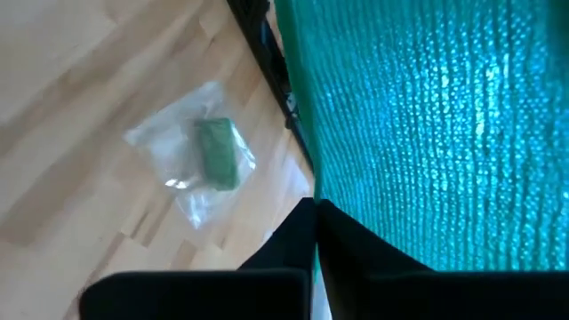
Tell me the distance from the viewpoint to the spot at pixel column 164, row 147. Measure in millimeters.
It's about 346 millimeters away.
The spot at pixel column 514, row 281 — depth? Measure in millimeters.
The spot at pixel column 514, row 281 sits about 35 millimeters away.
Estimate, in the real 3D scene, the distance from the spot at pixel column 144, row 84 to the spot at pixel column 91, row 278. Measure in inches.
About 8.3 inches apart.
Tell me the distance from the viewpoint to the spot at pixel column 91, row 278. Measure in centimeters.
It's roughly 27.0 centimeters from the lens.
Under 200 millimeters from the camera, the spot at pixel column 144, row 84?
No.
